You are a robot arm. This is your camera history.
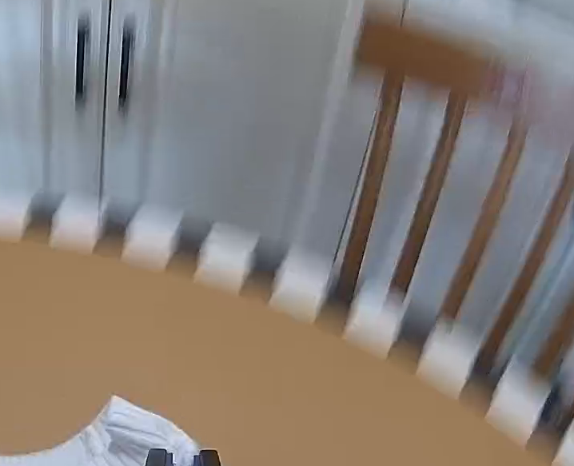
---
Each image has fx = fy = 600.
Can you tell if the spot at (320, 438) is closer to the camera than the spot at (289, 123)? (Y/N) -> Y
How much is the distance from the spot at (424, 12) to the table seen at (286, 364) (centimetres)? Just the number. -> 70.2
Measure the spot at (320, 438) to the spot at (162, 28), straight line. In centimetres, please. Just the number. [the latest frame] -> 74.0
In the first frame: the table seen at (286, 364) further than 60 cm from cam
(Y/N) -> N
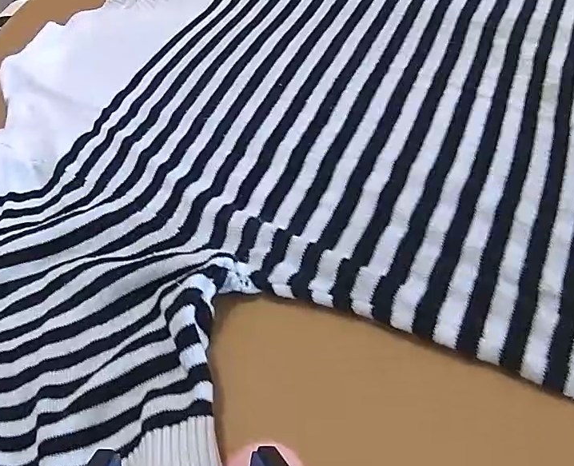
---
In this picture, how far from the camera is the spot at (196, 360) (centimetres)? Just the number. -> 19.1
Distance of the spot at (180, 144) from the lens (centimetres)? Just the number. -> 27.3
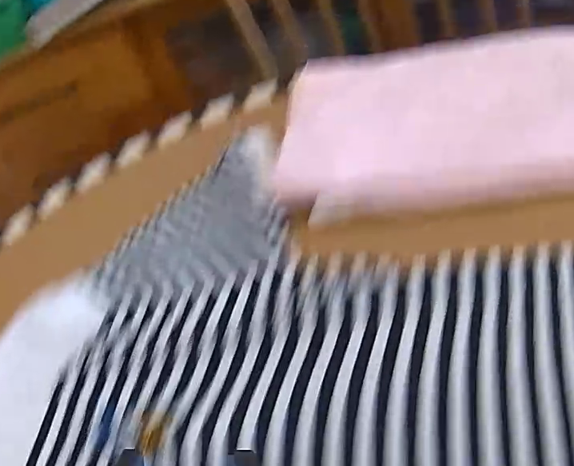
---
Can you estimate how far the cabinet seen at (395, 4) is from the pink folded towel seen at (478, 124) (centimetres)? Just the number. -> 45.0
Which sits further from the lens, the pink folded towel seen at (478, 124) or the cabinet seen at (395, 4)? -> cabinet
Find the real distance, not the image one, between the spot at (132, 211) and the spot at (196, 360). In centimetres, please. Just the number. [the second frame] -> 8.9
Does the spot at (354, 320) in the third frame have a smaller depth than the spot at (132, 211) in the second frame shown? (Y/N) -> N
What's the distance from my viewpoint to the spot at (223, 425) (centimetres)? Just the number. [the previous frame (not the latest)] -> 18.6
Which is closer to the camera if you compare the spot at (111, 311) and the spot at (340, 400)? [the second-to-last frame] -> spot at (340, 400)
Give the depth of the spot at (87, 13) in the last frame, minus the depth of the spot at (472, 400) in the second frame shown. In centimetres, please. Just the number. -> 64.7
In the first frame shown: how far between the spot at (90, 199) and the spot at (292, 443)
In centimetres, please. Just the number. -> 82.7
